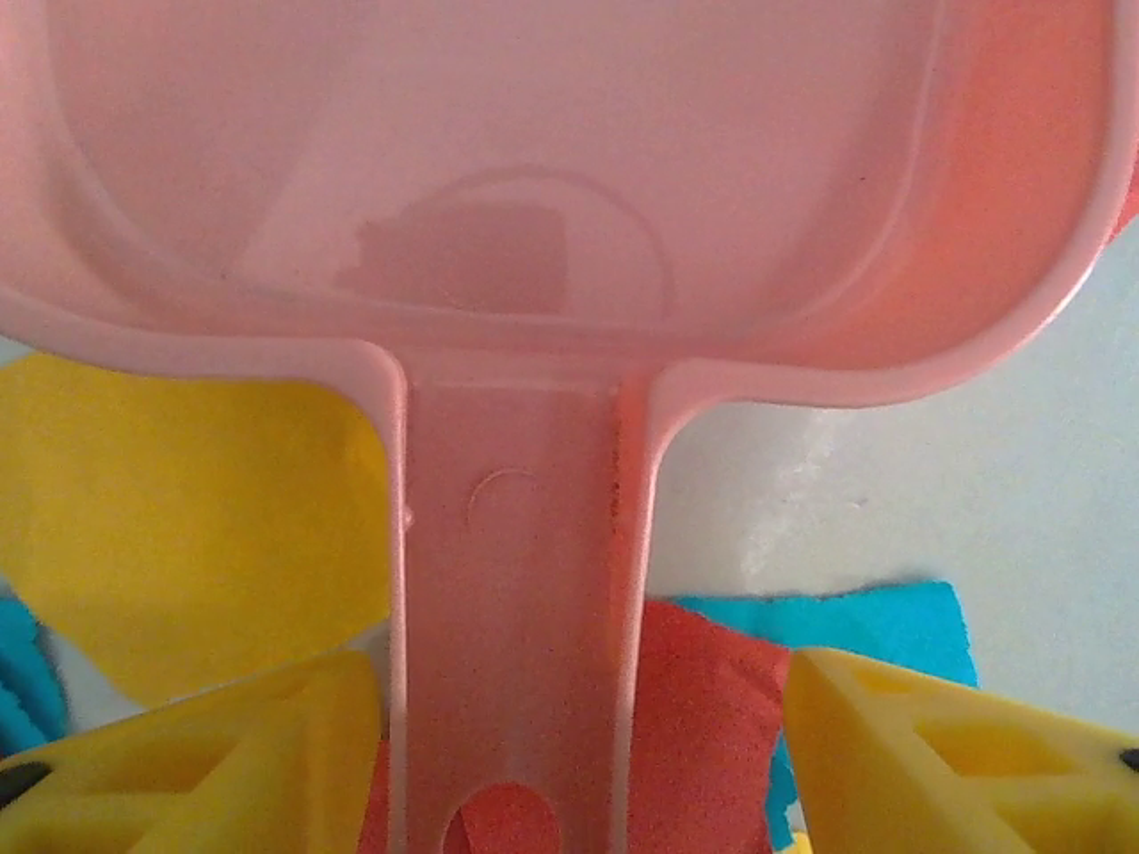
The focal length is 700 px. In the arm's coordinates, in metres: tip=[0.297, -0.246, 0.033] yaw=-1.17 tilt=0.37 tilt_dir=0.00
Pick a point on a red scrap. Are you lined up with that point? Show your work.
Red scrap: at (703, 730)
Going straight down, the gripper lands at: (582, 686)
Error right in the picture ≈ 0.021 m
Error up in the picture ≈ -0.017 m
Picture right, in the arm's axes = (cos(yaw), sin(yaw)) = (cos(-1.17), sin(-1.17)) = (0.390, -0.921)
Picture up, in the arm's axes = (-sin(yaw), cos(yaw)) = (0.921, 0.390)
Move = error right * picture right + error up * picture up = 0.021 * (0.390, -0.921) + (-0.017) * (0.921, 0.390) = (-0.007, -0.026) m
Target = tip + move = (0.297, -0.246) + (-0.007, -0.026) = (0.290, -0.272) m
Distance to move = sqrt((-0.007)^2 + (-0.026)^2) = 0.027 m
Lined up (within 0.02 m)? 0.027 >= 0.02, so no
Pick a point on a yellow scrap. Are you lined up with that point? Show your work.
Yellow scrap: at (178, 516)
Going straight down, the gripper lands at: (582, 686)
Error right in the picture ≈ -0.054 m
Error up in the picture ≈ 0.023 m
Picture right, in the arm's axes = (cos(yaw), sin(yaw)) = (cos(-1.17), sin(-1.17)) = (0.390, -0.921)
Picture up, in the arm's axes = (-sin(yaw), cos(yaw)) = (0.921, 0.390)
Move = error right * picture right + error up * picture up = -0.054 * (0.390, -0.921) + 0.023 * (0.921, 0.390) = (0.000, 0.059) m
Target = tip + move = (0.297, -0.246) + (0.000, 0.059) = (0.297, -0.187) m
Distance to move = sqrt(0.000^2 + 0.059^2) = 0.059 m
Lined up (within 0.02 m)? 0.059 >= 0.02, so no
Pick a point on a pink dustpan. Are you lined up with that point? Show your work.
Pink dustpan: at (534, 178)
Going straight down, the gripper lands at: (582, 686)
Error right in the picture ≈ -0.004 m
Error up in the picture ≈ 0.068 m
Picture right, in the arm's axes = (cos(yaw), sin(yaw)) = (cos(-1.17), sin(-1.17)) = (0.390, -0.921)
Picture up, in the arm's axes = (-sin(yaw), cos(yaw)) = (0.921, 0.390)
Move = error right * picture right + error up * picture up = -0.004 * (0.390, -0.921) + 0.068 * (0.921, 0.390) = (0.061, 0.030) m
Target = tip + move = (0.297, -0.246) + (0.061, 0.030) = (0.358, -0.216) m
Distance to move = sqrt(0.061^2 + 0.030^2) = 0.068 m
Lined up (within 0.02 m)? 0.068 >= 0.02, so no
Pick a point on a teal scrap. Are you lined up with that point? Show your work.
Teal scrap: at (855, 623)
Going straight down, the gripper lands at: (582, 686)
Error right in the picture ≈ 0.048 m
Error up in the picture ≈ -0.001 m
Picture right, in the arm's axes = (cos(yaw), sin(yaw)) = (cos(-1.17), sin(-1.17)) = (0.390, -0.921)
Picture up, in the arm's axes = (-sin(yaw), cos(yaw)) = (0.921, 0.390)
Move = error right * picture right + error up * picture up = 0.048 * (0.390, -0.921) + (-0.001) * (0.921, 0.390) = (0.018, -0.045) m
Target = tip + move = (0.297, -0.246) + (0.018, -0.045) = (0.315, -0.291) m
Distance to move = sqrt(0.018^2 + (-0.045)^2) = 0.048 m
Lined up (within 0.02 m)? 0.048 >= 0.02, so no
